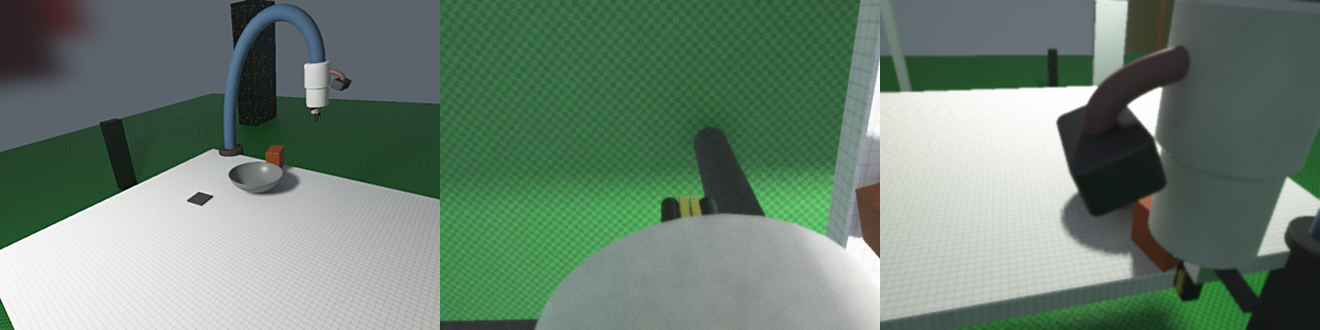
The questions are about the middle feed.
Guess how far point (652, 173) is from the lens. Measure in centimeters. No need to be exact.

103 cm

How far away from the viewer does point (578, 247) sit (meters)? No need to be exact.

1.13 m

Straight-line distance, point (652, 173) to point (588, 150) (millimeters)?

183 mm

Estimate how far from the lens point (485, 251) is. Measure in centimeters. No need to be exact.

113 cm

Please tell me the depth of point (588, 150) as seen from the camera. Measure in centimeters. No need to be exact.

101 cm

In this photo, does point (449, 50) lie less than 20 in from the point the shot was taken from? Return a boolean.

false

